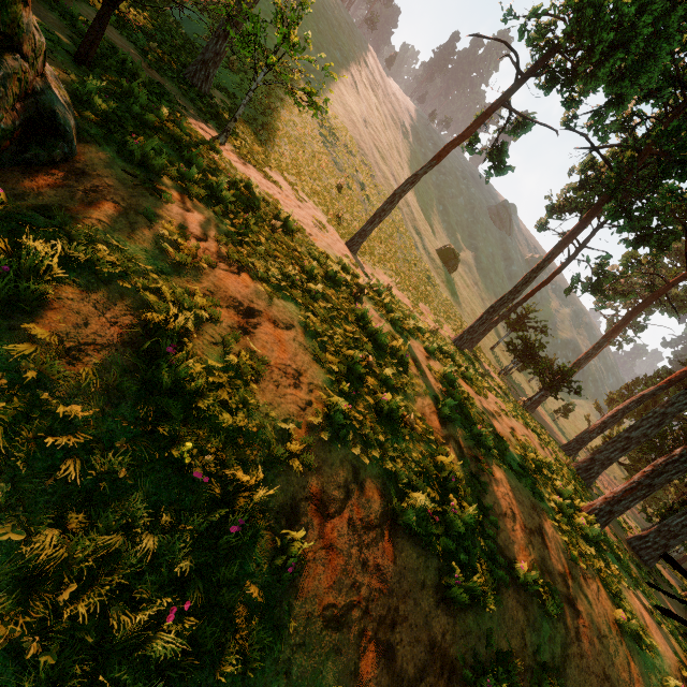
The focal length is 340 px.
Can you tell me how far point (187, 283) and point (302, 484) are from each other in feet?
10.9

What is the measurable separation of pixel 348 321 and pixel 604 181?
56.7 ft

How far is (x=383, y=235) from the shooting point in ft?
96.7

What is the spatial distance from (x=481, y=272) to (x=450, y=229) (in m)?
11.2

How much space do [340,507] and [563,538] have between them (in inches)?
263

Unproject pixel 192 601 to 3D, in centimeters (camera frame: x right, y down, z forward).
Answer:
(-133, 227, 303)

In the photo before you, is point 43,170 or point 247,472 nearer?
point 247,472

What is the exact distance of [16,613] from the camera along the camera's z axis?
2389mm

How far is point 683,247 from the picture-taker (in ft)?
171

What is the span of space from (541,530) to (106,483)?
880cm

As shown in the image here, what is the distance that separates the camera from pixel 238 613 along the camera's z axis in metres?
3.41

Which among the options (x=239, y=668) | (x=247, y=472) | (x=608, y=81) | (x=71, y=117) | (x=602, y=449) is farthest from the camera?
(x=602, y=449)

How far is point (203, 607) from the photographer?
3.23 m

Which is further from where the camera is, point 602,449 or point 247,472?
point 602,449

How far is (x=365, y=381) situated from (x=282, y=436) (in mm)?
2743

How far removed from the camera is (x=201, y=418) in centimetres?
399

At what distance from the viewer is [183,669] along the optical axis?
9.75 feet

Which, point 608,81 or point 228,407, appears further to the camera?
point 608,81

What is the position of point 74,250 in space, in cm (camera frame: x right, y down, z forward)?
(-315, -109, 402)

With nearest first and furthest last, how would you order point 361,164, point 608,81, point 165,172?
point 165,172
point 608,81
point 361,164

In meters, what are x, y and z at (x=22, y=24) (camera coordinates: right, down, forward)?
(-3.48, -3.46, 3.72)

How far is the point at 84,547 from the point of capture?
2.80 m

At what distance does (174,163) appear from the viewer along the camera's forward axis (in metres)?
7.21
